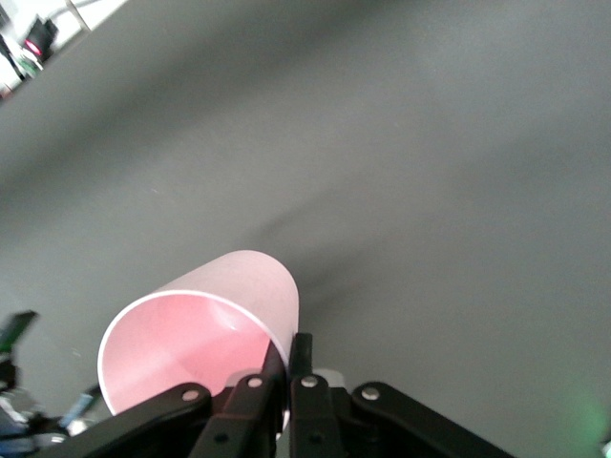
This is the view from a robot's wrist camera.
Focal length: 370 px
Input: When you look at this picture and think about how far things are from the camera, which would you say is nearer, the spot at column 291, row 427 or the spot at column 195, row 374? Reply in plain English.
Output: The spot at column 291, row 427.
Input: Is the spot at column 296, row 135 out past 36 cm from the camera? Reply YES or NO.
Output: YES
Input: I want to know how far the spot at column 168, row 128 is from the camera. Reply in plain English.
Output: Roughly 55.5 cm from the viewpoint.
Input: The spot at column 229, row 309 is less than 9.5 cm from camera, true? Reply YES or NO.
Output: NO
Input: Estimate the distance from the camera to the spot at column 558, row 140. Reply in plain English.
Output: Its depth is about 49.4 cm.
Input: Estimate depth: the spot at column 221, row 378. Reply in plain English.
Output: 18.8 cm from the camera.
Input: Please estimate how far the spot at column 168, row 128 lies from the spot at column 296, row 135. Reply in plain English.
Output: I get 19.5 cm.
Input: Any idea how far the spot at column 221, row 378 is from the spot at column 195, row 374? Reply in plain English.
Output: ~1.4 cm
